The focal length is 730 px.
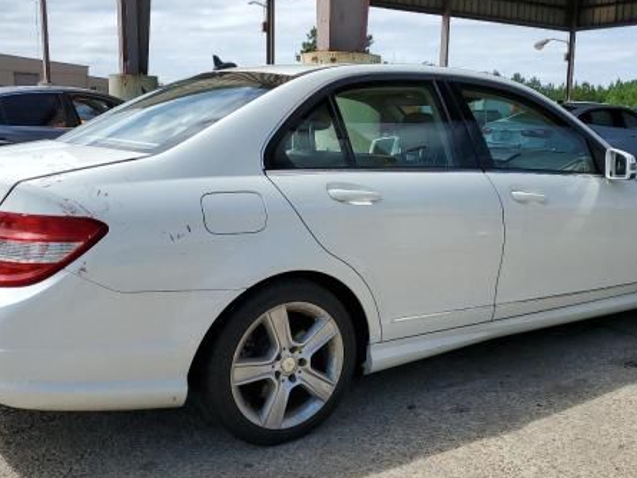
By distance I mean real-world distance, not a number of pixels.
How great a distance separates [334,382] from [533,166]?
158 centimetres

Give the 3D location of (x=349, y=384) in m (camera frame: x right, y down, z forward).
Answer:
(0.14, 0.66, 3.27)

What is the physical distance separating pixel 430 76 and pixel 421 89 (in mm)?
86

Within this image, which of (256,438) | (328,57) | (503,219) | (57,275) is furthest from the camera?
(328,57)

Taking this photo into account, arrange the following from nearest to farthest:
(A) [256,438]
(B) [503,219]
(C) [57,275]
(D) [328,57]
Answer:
(C) [57,275] → (A) [256,438] → (B) [503,219] → (D) [328,57]

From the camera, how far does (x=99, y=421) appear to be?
317 centimetres

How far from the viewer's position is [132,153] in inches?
111

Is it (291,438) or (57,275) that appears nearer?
(57,275)

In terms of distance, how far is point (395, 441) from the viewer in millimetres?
2973

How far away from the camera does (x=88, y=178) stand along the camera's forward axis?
8.36ft

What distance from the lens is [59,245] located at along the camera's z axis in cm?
244

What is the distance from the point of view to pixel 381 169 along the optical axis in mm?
3164

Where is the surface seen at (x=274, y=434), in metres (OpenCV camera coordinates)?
(-0.18, 0.78, 2.89)

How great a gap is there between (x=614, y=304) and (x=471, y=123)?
1.42 metres

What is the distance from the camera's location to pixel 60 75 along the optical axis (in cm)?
5346

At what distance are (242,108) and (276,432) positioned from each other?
4.28 feet

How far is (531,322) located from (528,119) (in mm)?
1080

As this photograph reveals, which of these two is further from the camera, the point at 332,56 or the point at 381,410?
the point at 332,56

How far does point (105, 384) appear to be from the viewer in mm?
2552

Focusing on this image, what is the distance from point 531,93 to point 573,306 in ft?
3.79

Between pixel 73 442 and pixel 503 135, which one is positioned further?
pixel 503 135

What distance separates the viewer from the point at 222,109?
9.90ft

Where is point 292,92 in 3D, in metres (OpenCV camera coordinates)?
(-0.10, -0.60, 3.03)
